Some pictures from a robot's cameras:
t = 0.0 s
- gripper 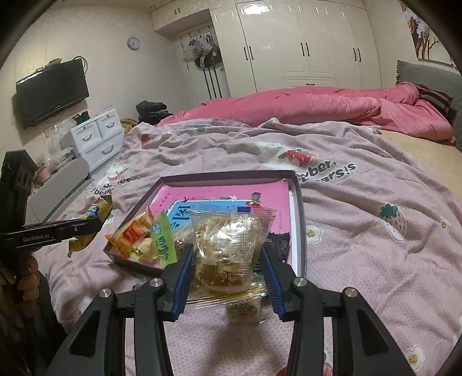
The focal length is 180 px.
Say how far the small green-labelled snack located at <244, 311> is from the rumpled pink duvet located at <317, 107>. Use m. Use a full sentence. Measured point to point, the small green-labelled snack located at <244, 311> and the rumpled pink duvet located at <317, 107> are 0.754 m apart.
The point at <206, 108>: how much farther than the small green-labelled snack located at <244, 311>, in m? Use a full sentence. Behind the small green-labelled snack located at <244, 311>, at a greater camera distance, sits the point at <206, 108>, by 0.669 m.
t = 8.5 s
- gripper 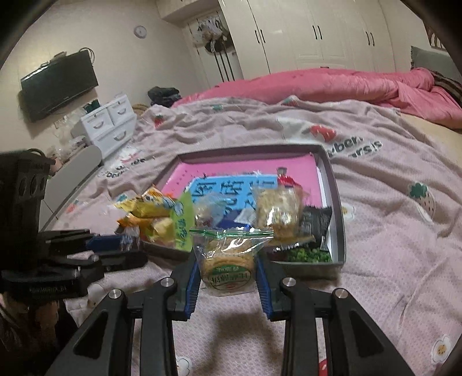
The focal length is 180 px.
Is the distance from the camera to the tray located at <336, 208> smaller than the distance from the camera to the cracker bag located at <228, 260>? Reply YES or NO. NO
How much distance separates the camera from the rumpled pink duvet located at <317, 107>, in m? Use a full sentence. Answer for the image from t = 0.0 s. The distance from the camera to the rumpled pink duvet located at <317, 107> comes out to 0.591 m.
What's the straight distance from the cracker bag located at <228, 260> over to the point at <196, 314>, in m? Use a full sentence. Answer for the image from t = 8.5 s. The distance from the cracker bag located at <228, 260> to the point at <196, 314> is 0.108 m.
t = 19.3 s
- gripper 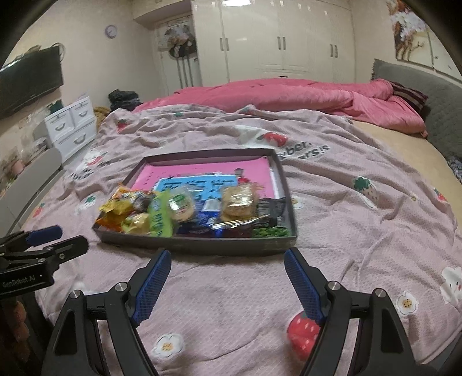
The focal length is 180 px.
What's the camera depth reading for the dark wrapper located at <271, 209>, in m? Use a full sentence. From where the picture was taken, the dark wrapper located at <271, 209> is about 0.225 m away.
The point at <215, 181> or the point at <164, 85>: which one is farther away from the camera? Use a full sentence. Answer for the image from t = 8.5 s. Between the point at <215, 181> and the point at <164, 85>, the object deeper in the scene is the point at <164, 85>.
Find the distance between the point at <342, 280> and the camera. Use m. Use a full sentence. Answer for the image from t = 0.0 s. The depth at the point at <342, 280> is 0.157 m.
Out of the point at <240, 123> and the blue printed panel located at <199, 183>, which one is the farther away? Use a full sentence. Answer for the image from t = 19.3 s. Comparing the blue printed panel located at <199, 183> and the point at <240, 123>, the more distant object is the point at <240, 123>.
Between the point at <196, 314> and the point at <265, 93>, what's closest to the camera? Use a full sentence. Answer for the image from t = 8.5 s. Of the point at <196, 314> and the point at <265, 93>, nearest the camera position is the point at <196, 314>.
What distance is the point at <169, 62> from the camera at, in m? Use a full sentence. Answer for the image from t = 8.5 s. The point at <169, 62> sits 2.011 m from the camera.
